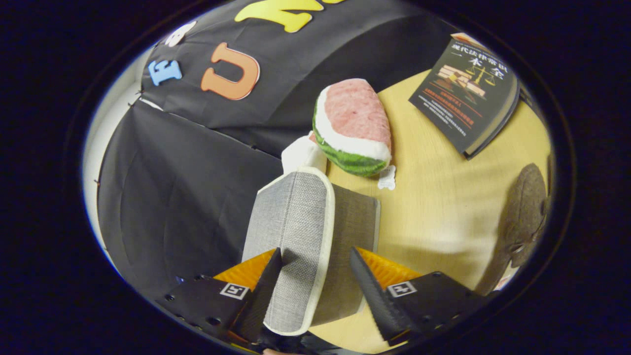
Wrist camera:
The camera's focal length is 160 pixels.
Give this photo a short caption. Gripper reaching toward a grey fabric box
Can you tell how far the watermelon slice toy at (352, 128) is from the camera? approx. 0.249 meters
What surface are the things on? They are on a light wooden table.
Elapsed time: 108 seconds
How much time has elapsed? The elapsed time is 108 seconds.
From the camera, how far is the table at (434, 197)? approx. 0.202 meters
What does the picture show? A fisheye view shows a two-jawed gripper at a grey fabric box on a table, with a watermelon-like plush, a dark book and colourful letters on black cloth nearby.
